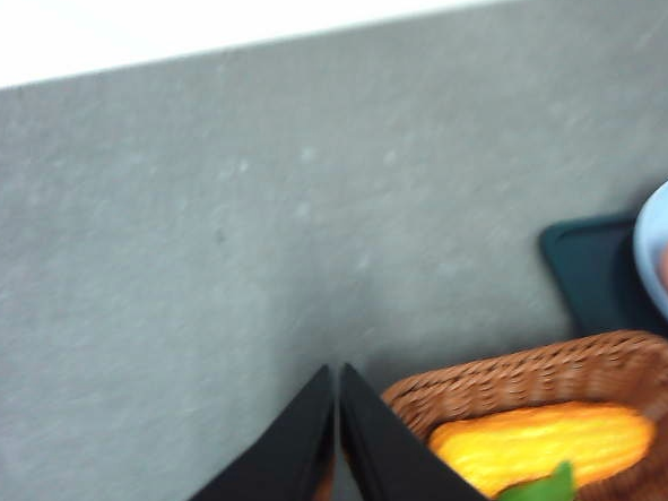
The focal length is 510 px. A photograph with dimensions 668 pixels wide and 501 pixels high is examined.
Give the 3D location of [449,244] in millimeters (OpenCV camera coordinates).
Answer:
(101, -5, 449)

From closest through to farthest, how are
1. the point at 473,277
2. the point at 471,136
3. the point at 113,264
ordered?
the point at 473,277 → the point at 113,264 → the point at 471,136

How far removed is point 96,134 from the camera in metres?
0.571

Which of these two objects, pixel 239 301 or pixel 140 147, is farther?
pixel 140 147

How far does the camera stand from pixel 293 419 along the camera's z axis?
0.097m

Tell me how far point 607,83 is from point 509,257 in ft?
0.882

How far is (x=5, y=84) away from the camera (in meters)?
0.627

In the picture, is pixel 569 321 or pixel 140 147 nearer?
pixel 569 321

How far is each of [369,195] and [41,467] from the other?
13.34 inches

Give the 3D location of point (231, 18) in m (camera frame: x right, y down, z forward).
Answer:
(-0.123, -0.277, 0.620)

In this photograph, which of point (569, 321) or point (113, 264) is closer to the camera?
point (569, 321)

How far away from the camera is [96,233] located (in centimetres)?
48.7

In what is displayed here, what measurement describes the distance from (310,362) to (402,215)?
0.164m

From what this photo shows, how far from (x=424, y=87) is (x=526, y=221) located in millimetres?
209

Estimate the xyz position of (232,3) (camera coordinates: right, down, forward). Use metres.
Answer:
(-0.118, -0.287, 0.606)

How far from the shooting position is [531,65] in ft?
1.927

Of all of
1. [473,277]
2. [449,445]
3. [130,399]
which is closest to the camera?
[449,445]

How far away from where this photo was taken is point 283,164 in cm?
52.3

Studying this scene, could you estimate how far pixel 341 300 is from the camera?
425 millimetres

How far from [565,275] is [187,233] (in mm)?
332

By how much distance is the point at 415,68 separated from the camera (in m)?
0.600

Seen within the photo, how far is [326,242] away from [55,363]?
238 millimetres

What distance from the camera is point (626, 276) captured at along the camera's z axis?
0.414m
